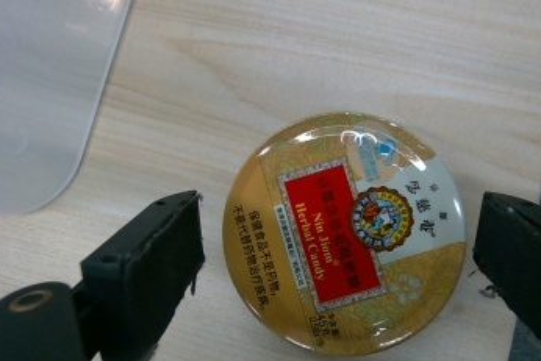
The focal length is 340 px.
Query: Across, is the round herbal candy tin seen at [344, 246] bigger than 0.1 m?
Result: Nope
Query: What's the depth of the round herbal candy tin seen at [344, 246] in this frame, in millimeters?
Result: About 97 mm
